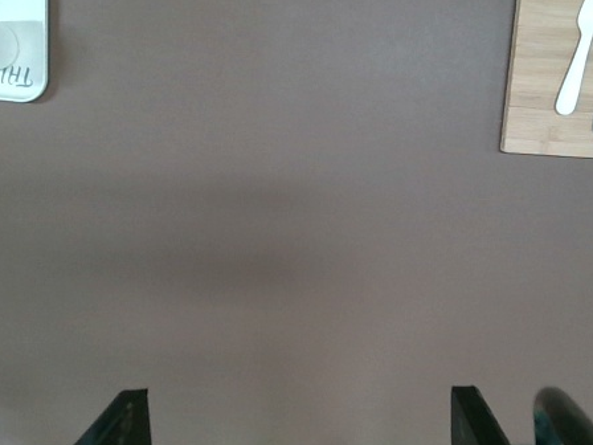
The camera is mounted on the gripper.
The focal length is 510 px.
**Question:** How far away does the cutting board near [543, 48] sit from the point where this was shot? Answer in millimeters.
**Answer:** 574 millimeters.

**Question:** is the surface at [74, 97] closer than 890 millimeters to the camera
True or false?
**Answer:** True.

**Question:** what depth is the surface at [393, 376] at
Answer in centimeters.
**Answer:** 69.0 centimeters.

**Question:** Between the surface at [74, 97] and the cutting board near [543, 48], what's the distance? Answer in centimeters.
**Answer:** 57.2 centimeters.

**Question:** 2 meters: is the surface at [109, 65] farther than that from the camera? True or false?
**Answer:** False.

